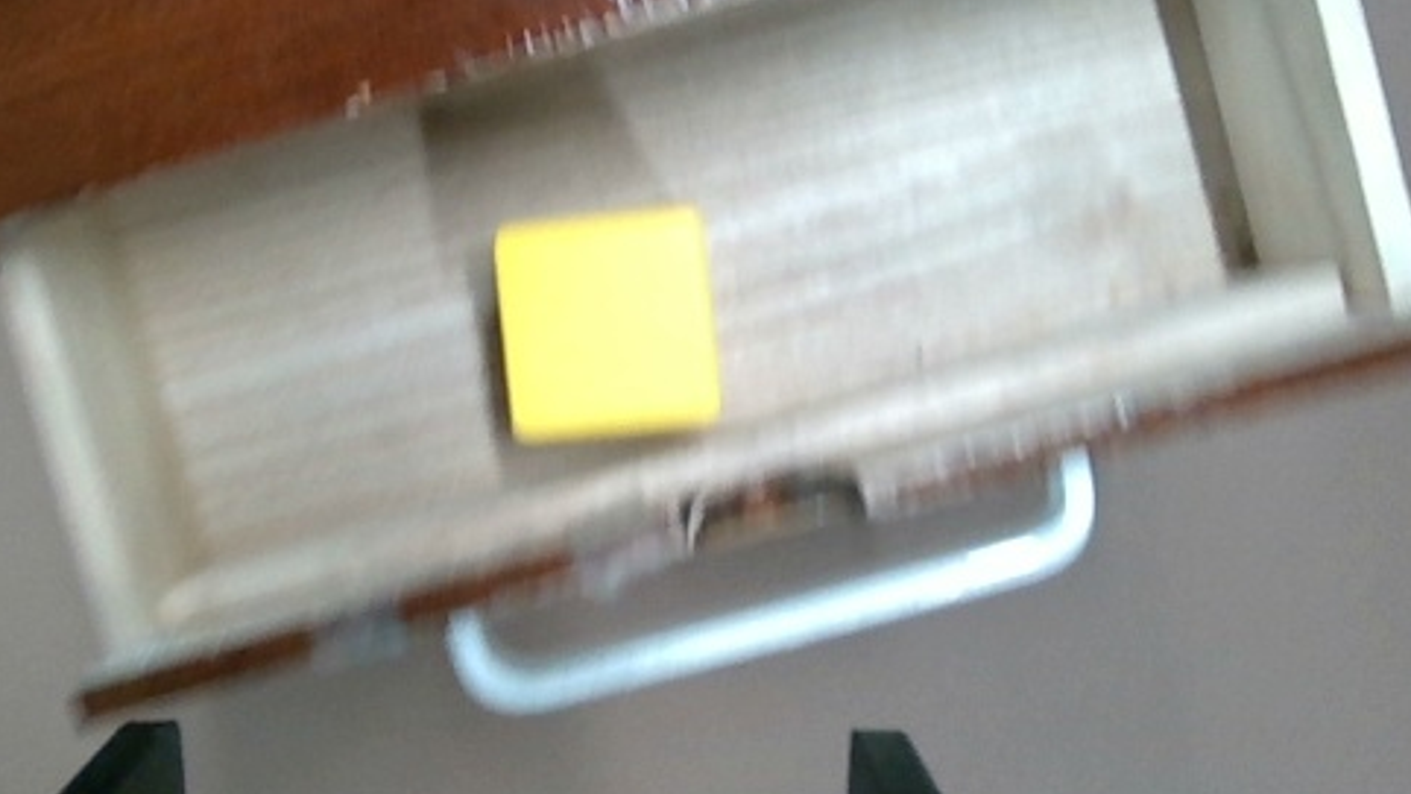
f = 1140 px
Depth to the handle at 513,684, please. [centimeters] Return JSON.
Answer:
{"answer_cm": 29.0}
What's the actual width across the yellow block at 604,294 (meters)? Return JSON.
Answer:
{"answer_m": 0.049}
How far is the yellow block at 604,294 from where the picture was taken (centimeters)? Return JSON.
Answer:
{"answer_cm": 26.6}
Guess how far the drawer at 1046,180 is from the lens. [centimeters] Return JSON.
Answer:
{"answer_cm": 31.0}
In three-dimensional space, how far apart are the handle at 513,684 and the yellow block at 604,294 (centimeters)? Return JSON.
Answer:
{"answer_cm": 10.4}
